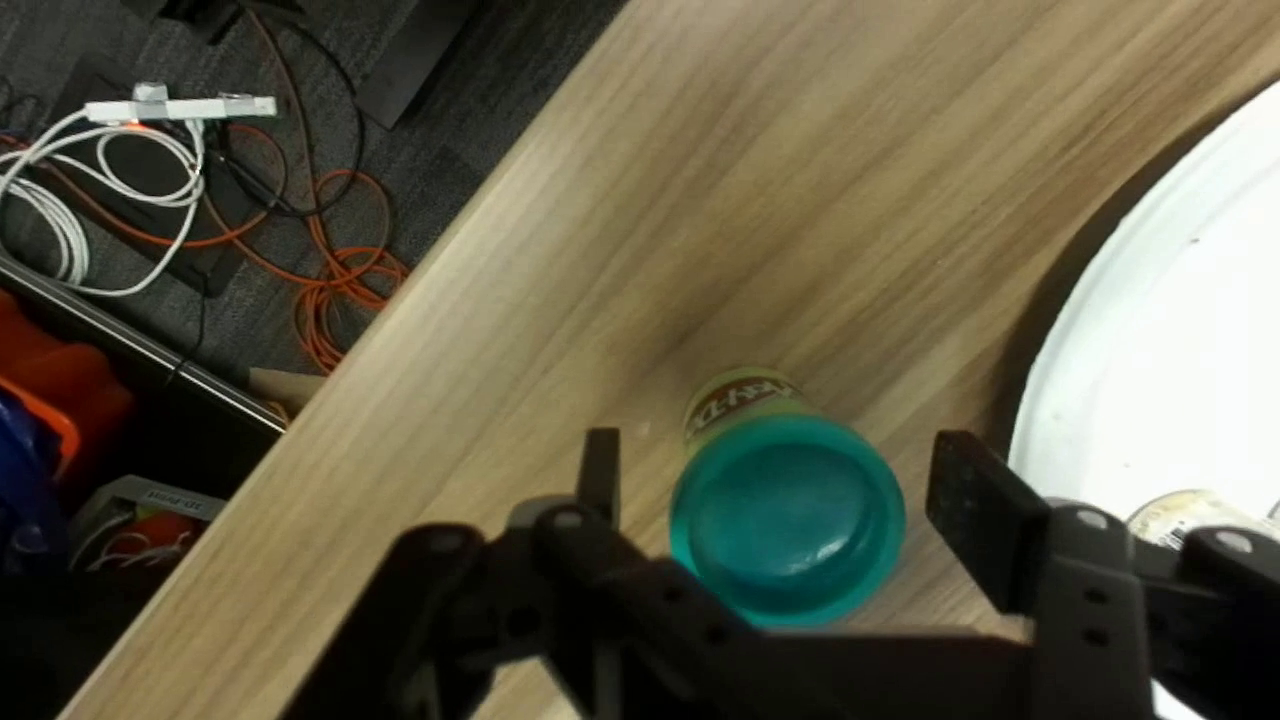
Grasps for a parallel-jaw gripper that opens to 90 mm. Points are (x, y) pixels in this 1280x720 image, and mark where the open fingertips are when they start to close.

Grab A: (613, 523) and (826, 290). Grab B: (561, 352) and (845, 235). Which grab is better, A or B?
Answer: A

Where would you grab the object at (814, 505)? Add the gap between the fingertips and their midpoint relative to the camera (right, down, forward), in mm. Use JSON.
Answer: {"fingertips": [[636, 511], [903, 413]], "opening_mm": 71, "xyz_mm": [31, 25, 185]}

